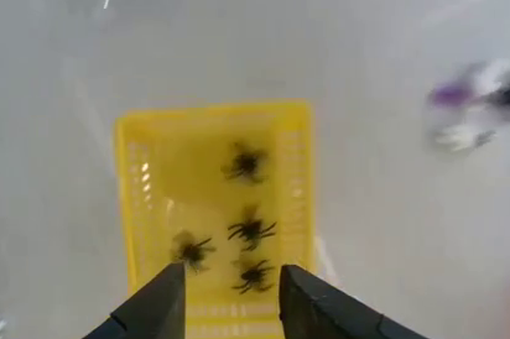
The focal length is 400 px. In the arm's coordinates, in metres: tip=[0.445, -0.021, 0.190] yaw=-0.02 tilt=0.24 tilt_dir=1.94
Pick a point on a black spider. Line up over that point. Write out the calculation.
Black spider: at (249, 229)
Where the gripper would land: (242, 211)
Error right in the picture ≈ 0.005 m
Error up in the picture ≈ -0.013 m
Picture right, in the arm's axes = (cos(yaw), sin(yaw)) = (cos(-0.02), sin(-0.02)) = (1.000, -0.020)
Picture up, in the arm's axes = (-sin(yaw), cos(yaw)) = (0.020, 1.000)
Move = error right × picture right + error up × picture up = 0.005 × (1.000, -0.020) + (-0.013) × (0.020, 1.000) = (0.005, -0.013) m
New position = tip + move = (0.445, -0.021) + (0.005, -0.013) = (0.450, -0.034) m
Length of the move = √(0.005² + (-0.013)²) = 0.014 m
Already lined up (within 0.02 m)? 0.014 < 0.02, so yes
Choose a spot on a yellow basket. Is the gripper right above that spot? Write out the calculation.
Yellow basket: at (194, 189)
Where the gripper would land: (242, 211)
Error right in the picture ≈ -0.034 m
Error up in the picture ≈ 0.015 m
Picture right, in the arm's axes = (cos(yaw), sin(yaw)) = (cos(-0.02), sin(-0.02)) = (1.000, -0.020)
Picture up, in the arm's axes = (-sin(yaw), cos(yaw)) = (0.020, 1.000)
Move = error right × picture right + error up × picture up = -0.034 × (1.000, -0.020) + 0.015 × (0.020, 1.000) = (-0.034, 0.016) m
New position = tip + move = (0.445, -0.021) + (-0.034, 0.016) = (0.411, -0.005) m
Length of the move = √((-0.034)² + 0.016²) = 0.038 m
Lined up (within 0.02 m)? 0.038 ≥ 0.02, so no
